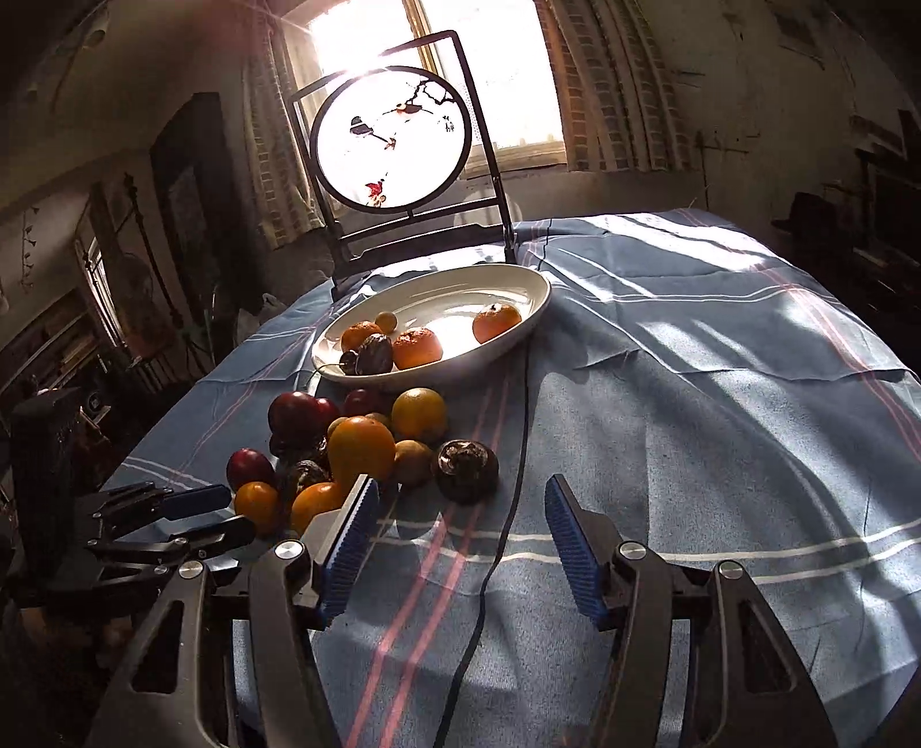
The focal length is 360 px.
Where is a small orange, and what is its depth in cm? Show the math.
Position in the image: (417, 346)
Opposite edges: (392, 353), (438, 340)
Size in the image = sqrt((438 - 392)^2 + (353 - 340)^2) = 48 px
Physical size ≈ 4.0 cm
Depth = focal length * physical size / size in the image = 360 * 4.0 / 48 = 30.0 cm
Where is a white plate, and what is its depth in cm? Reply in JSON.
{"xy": [442, 302], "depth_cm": 43.5}
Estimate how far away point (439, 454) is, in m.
0.199
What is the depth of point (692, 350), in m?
0.247
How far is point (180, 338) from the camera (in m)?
1.789
